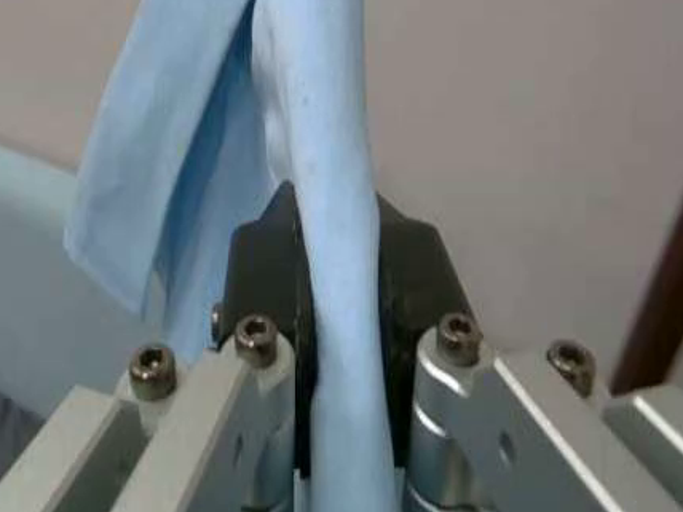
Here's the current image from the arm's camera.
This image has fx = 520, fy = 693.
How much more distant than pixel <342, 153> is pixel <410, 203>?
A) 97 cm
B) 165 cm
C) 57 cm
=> C
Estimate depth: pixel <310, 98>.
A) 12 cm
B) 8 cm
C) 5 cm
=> A
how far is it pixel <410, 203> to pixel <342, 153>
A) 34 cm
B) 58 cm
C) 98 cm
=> B
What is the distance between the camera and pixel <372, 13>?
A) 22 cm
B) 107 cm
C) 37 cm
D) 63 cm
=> D
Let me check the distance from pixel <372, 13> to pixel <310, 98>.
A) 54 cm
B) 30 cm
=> A
